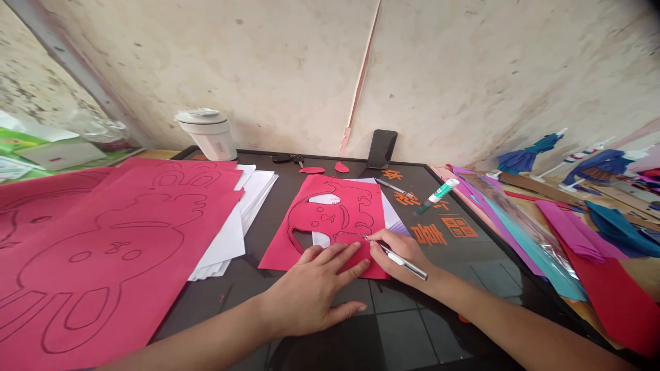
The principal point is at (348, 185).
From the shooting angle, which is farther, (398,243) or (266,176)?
(266,176)

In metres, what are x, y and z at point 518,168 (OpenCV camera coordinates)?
(0.618, -0.080, 0.585)

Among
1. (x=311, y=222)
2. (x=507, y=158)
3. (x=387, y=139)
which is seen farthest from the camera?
(x=507, y=158)

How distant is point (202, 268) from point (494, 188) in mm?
800

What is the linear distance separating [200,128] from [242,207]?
25.5 cm

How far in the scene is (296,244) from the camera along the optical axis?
0.28 metres

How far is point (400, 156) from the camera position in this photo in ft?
1.90

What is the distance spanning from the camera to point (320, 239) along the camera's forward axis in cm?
29.6

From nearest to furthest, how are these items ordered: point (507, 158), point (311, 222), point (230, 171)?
point (311, 222), point (230, 171), point (507, 158)

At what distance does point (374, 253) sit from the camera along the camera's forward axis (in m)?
0.25

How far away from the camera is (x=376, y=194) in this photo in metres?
0.43

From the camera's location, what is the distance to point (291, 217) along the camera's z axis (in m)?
0.32

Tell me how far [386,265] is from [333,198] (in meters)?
0.21

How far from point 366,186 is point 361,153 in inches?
7.65

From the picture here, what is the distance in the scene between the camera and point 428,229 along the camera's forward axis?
14.35 inches

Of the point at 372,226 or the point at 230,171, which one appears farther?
the point at 230,171

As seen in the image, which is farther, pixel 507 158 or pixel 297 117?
pixel 507 158

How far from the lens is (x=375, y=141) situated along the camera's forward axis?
0.50 metres

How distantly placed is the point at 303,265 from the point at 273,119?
463 millimetres

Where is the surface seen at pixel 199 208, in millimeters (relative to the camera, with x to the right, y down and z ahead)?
(-284, 58, 306)

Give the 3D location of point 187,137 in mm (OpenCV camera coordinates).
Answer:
(-458, -180, 458)

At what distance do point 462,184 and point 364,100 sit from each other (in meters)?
0.46

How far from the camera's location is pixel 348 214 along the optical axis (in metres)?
0.36
